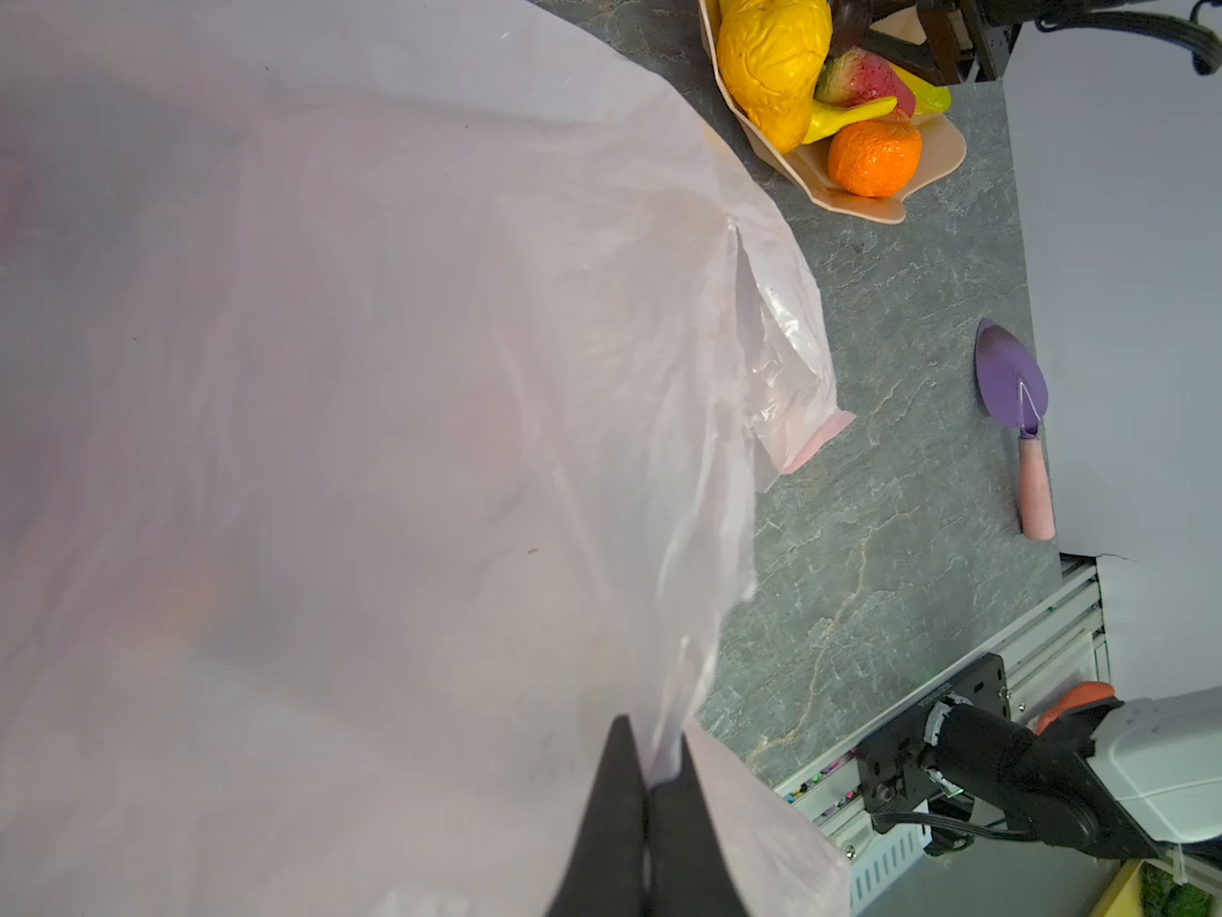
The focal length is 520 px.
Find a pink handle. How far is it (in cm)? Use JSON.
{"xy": [1039, 529], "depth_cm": 52.8}
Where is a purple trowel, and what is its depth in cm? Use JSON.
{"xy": [1009, 377], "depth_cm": 50.6}
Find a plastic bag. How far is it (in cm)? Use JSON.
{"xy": [194, 345], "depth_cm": 21.3}
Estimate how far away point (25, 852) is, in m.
0.171
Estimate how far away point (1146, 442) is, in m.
0.531
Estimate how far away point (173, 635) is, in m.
0.202
